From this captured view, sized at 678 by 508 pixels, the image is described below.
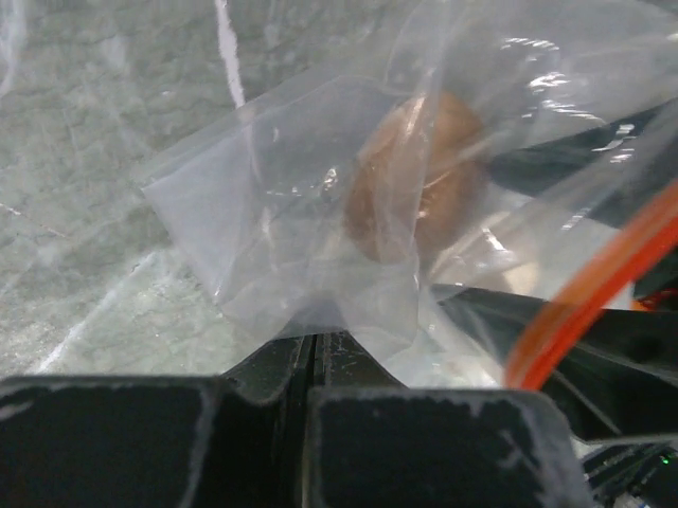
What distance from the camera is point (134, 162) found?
15.1 centimetres

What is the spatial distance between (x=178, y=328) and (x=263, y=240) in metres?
0.054

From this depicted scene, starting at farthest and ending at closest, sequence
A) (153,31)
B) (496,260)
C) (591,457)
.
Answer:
(591,457), (496,260), (153,31)

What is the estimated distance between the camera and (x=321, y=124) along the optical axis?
0.552 ft

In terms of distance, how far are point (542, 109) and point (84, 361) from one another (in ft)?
0.781

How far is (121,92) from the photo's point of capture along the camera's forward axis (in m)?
0.141

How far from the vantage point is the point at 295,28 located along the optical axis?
15.5cm

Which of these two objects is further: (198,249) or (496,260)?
(496,260)

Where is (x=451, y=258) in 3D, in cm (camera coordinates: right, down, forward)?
(5.5, 0.1, 20.0)

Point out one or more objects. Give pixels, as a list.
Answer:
- clear zip-top bag (297, 233)

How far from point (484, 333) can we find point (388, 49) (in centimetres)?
12.1

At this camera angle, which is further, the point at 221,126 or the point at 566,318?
the point at 221,126

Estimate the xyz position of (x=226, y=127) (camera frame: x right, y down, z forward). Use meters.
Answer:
(-0.043, -0.050, 0.159)

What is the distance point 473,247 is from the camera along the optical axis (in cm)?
20.2

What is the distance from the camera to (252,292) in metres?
0.187

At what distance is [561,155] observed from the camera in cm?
17.5

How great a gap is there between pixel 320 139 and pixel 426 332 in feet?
0.389

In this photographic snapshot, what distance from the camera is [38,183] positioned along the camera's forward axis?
14.1 cm
